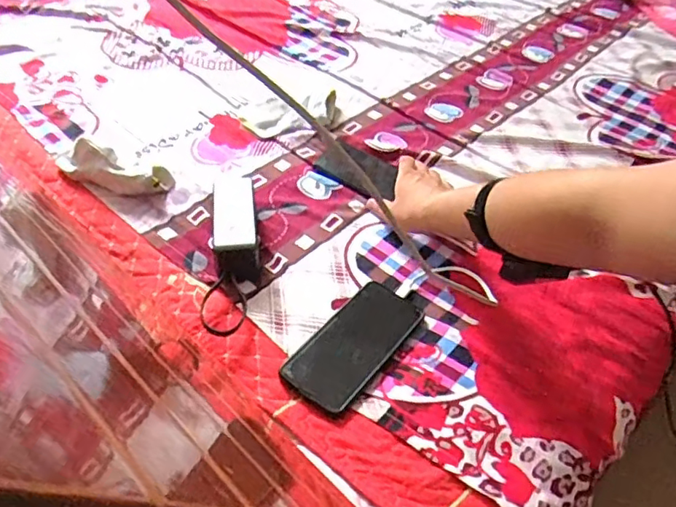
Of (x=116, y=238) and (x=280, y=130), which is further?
(x=280, y=130)

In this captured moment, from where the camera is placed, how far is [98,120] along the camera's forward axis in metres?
0.83

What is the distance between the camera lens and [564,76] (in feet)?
3.24

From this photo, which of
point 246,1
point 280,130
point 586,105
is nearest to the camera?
point 280,130

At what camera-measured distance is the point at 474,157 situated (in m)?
0.83

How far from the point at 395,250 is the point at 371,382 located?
0.627 feet

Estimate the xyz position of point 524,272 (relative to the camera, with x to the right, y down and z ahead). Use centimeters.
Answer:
(18.6, 1.9, 56.0)

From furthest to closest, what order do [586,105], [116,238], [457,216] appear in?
[586,105]
[116,238]
[457,216]

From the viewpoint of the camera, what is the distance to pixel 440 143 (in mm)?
852

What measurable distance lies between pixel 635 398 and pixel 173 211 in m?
0.57

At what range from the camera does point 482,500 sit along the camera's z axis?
483 millimetres

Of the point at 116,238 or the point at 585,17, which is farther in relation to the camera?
the point at 585,17

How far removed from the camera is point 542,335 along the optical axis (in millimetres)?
615

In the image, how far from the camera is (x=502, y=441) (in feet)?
1.72

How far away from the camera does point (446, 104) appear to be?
36.07 inches

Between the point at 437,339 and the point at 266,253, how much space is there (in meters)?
0.23

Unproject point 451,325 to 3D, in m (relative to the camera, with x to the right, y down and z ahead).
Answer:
(0.123, 0.079, 0.609)

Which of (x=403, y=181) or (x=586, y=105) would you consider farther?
(x=586, y=105)

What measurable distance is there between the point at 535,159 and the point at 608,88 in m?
0.29

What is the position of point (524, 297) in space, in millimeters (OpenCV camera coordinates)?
(217, 51, 649)

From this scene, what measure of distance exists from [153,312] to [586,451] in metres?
0.46

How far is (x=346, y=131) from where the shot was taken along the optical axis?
2.802ft

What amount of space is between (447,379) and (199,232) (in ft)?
1.13
